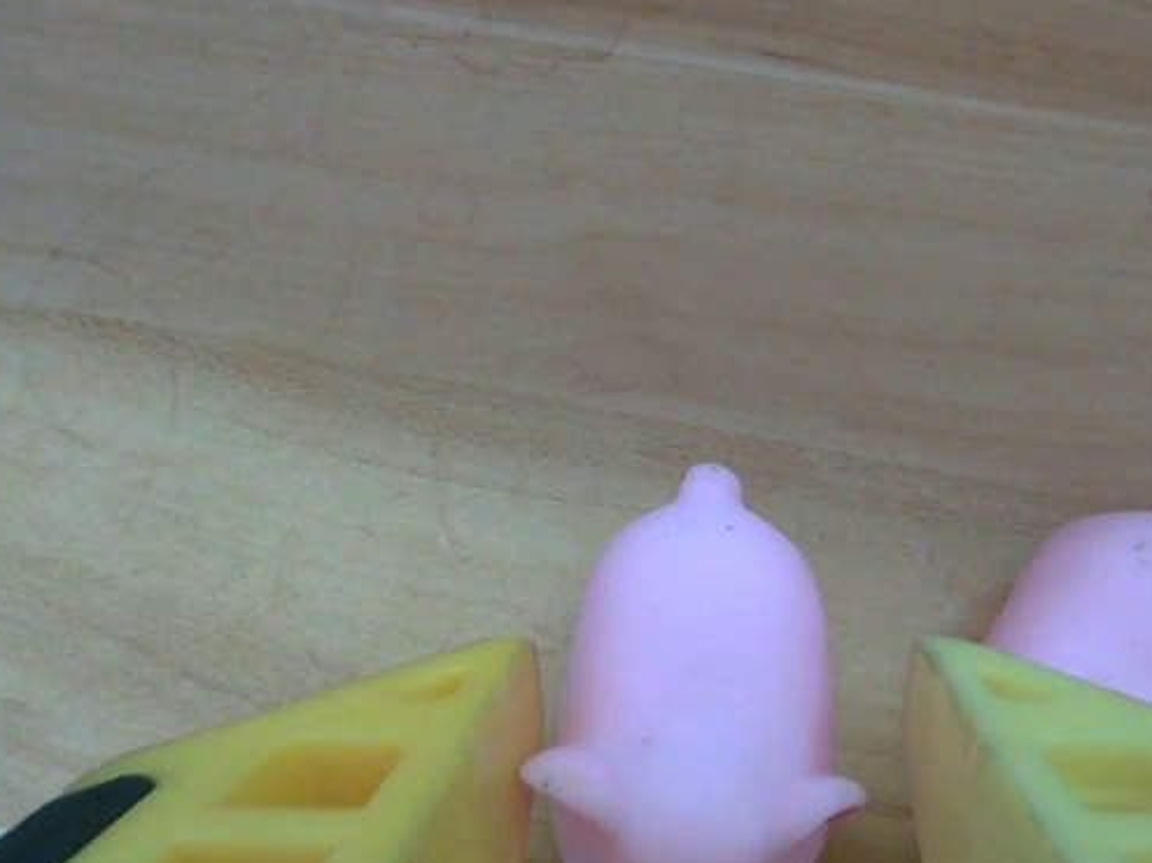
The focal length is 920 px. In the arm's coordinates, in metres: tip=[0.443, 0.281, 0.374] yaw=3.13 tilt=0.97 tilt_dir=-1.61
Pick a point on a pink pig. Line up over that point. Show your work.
Pink pig: pixel (686, 775)
Where the gripper would land: (724, 682)
Gap right in the picture ≈ -0.004 m
Gap up in the picture ≈ -0.009 m
Picture right, in the arm's axes = (cos(yaw), sin(yaw)) = (cos(3.13), sin(3.13)) = (-1.000, 0.012)
Picture up, in the arm's axes = (-sin(yaw), cos(yaw)) = (-0.012, -1.000)
Move = gap right * picture right + gap up * picture up = -0.004 * (-1.000, 0.012) + (-0.009) * (-0.012, -1.000) = (0.004, 0.009) m
Target = tip + move = (0.443, 0.281) + (0.004, 0.009) = (0.447, 0.290) m
Length of the move = sqrt(0.004^2 + 0.009^2) = 0.010 m
Already lined up (within 0.02 m)? 0.010 < 0.02, so yes
